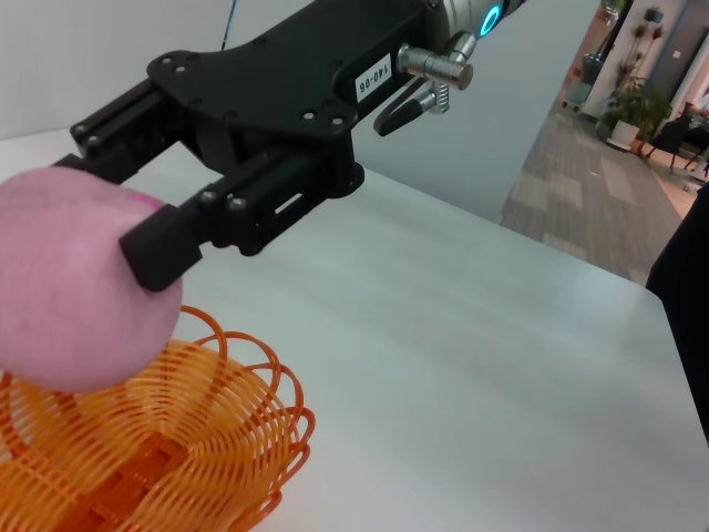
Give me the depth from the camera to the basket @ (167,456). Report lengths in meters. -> 0.292 meters or so.
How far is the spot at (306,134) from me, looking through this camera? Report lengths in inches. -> 7.5 inches.
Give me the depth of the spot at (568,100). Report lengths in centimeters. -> 609.1 centimeters, roughly.
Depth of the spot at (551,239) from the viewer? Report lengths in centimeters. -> 306.1 centimeters or so.
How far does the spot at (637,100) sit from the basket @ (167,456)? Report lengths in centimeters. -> Close to 618.9 centimeters.
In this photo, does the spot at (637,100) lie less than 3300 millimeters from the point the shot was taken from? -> No.
